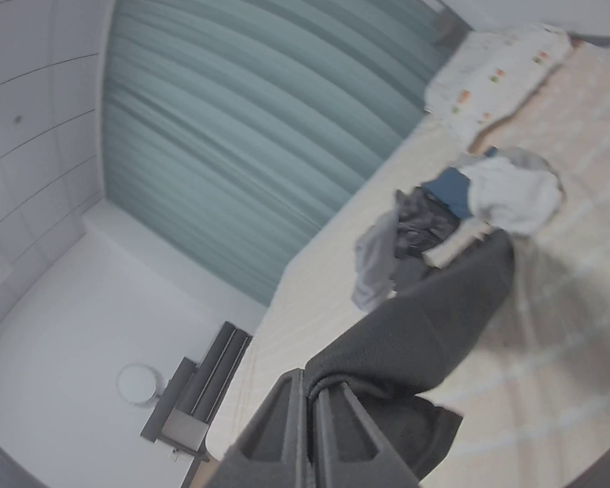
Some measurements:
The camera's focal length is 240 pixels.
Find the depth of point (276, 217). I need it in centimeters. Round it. 213 centimeters.
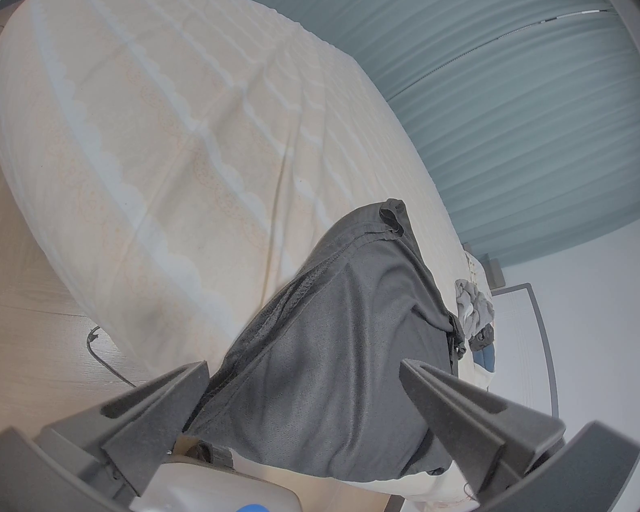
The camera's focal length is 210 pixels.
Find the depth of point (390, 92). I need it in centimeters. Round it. 123 centimeters.
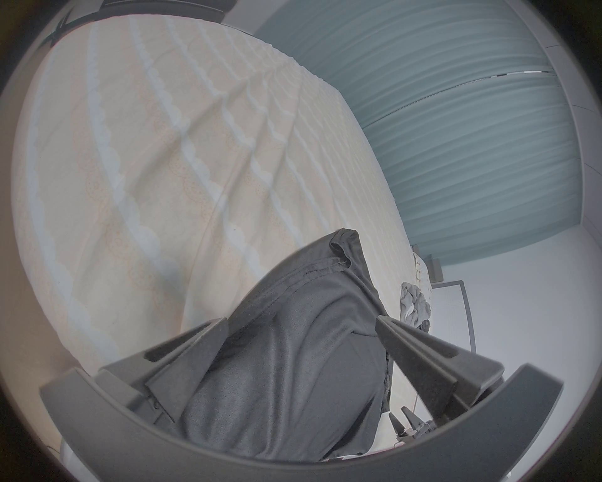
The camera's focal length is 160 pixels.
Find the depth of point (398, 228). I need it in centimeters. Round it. 91 centimeters.
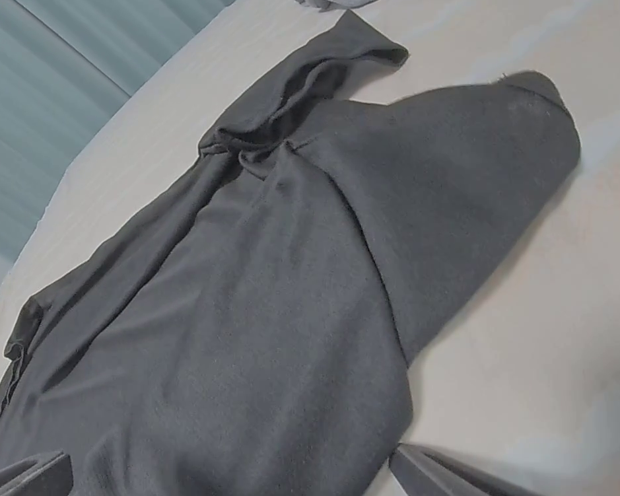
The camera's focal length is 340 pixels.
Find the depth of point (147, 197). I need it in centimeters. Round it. 32 centimeters.
